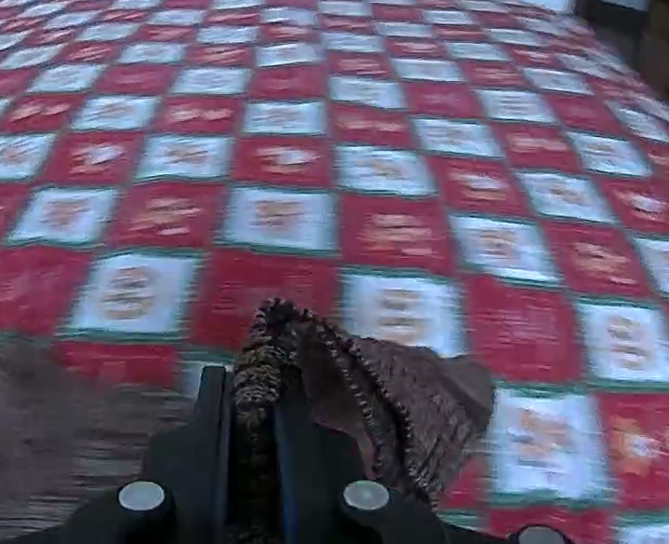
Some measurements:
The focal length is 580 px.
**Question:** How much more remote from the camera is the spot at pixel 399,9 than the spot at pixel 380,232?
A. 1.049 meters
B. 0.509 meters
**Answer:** B.

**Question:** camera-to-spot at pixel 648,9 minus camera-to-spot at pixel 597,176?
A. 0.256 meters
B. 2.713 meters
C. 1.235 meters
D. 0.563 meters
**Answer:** B.

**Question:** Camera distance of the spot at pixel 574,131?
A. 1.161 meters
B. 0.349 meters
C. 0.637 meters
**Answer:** C.

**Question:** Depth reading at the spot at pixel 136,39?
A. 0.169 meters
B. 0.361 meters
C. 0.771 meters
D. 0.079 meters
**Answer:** C.

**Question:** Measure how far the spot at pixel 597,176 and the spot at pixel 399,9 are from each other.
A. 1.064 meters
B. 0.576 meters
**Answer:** B.

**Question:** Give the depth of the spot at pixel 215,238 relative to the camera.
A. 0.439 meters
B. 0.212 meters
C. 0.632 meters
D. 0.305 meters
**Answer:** A.

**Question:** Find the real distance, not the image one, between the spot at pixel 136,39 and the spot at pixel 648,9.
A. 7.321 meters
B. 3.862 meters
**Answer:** B.

